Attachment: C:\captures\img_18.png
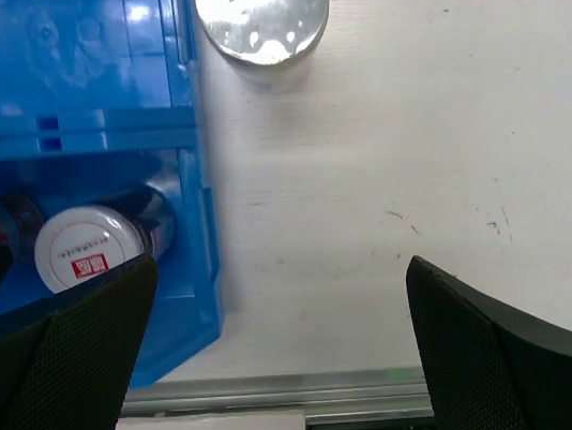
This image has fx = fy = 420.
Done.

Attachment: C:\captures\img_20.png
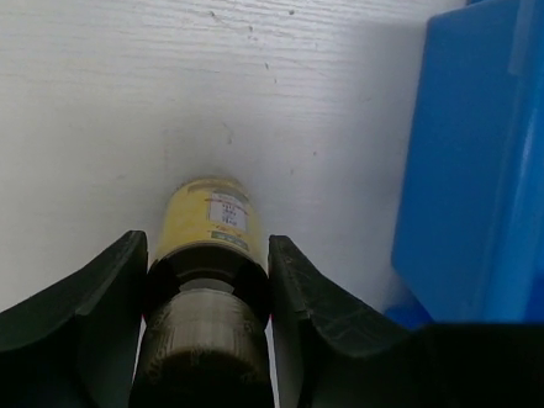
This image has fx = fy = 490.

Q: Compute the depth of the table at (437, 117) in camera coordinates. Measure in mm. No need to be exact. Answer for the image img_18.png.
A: Around 333 millimetres.
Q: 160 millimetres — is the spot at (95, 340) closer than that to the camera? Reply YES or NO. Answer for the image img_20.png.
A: YES.
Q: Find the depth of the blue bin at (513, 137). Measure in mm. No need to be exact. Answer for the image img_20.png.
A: Around 142 millimetres.
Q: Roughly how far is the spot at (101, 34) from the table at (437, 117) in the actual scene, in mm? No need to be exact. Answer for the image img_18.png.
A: Around 266 millimetres.
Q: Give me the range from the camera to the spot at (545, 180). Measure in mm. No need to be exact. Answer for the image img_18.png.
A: Around 344 millimetres.
